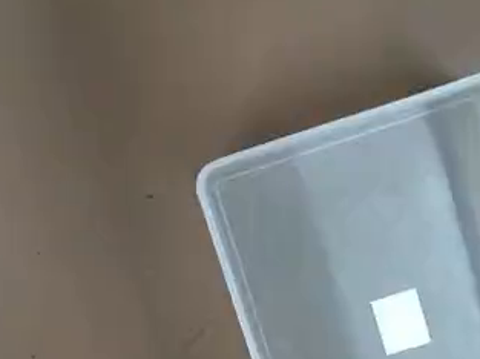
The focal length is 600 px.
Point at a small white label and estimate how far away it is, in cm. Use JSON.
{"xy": [399, 315], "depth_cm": 45.6}
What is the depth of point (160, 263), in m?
0.456
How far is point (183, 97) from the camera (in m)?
0.442
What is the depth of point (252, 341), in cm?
36.0
